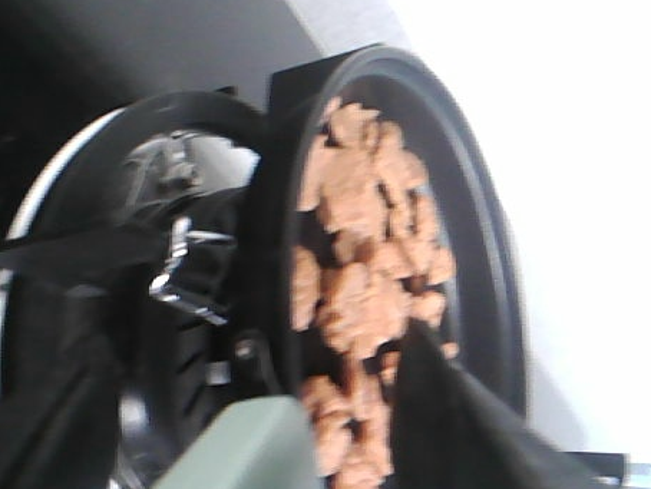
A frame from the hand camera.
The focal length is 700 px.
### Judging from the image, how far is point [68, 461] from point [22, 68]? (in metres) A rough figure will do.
0.15

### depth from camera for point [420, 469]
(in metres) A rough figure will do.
0.11

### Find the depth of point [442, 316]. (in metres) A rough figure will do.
0.28

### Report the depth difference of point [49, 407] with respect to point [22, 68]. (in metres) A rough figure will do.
-0.11

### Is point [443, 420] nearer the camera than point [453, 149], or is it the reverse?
point [443, 420]

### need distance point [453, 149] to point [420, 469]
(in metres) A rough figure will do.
0.18

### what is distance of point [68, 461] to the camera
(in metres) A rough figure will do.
0.09

